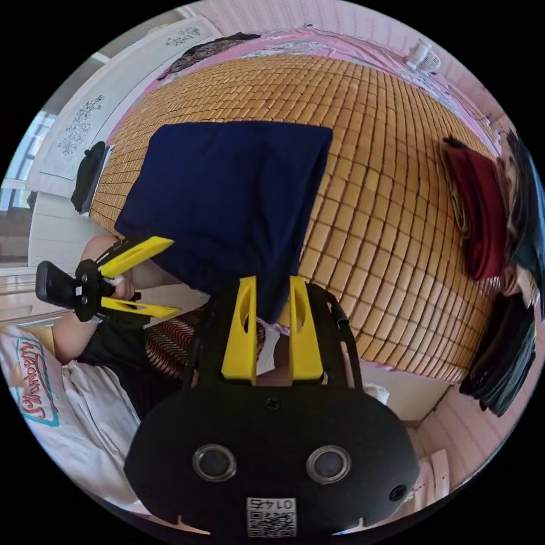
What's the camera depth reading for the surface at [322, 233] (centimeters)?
20.6 cm
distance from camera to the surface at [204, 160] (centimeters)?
22.5 cm
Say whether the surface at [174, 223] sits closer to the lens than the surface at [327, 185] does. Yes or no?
No
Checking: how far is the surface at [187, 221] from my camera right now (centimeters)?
23.4 cm
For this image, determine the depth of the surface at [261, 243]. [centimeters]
19.9 cm
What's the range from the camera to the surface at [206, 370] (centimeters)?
5.7 cm
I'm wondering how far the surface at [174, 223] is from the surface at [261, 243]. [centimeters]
17.5 cm
